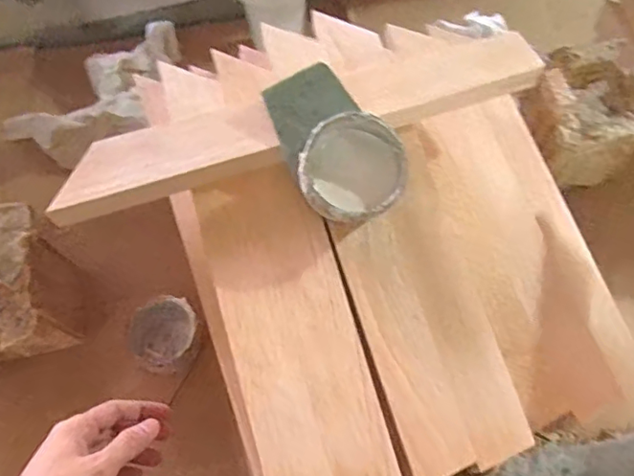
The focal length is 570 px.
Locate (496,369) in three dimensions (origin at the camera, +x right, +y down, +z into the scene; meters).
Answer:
(0.138, 0.101, 0.437)

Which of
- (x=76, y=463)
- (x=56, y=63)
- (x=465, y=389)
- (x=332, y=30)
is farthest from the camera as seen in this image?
(x=56, y=63)

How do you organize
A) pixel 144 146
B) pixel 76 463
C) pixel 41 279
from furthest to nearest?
pixel 41 279, pixel 144 146, pixel 76 463

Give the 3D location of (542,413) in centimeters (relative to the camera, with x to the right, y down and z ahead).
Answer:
(18.6, 14.5, 46.9)

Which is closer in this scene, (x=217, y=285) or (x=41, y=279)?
(x=217, y=285)

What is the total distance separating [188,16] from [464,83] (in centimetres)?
49.9

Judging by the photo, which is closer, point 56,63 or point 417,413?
point 417,413

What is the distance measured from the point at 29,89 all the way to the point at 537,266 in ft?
2.32

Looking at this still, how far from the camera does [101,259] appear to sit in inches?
27.92

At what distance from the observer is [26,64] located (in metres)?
0.80

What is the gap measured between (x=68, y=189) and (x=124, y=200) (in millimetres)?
45

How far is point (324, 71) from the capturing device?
48.3 cm

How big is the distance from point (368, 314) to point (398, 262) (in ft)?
0.17

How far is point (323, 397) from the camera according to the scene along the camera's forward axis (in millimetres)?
429

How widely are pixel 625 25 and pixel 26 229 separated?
0.78m

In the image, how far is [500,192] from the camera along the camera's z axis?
1.798 feet

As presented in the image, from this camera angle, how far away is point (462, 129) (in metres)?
0.57

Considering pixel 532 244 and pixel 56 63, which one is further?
pixel 56 63

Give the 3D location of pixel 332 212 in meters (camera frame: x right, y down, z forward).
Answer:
(0.012, -0.020, 0.431)

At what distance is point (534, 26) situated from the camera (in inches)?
34.09

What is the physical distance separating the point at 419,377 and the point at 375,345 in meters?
0.04

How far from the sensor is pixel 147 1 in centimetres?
94.9

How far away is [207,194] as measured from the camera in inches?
19.64
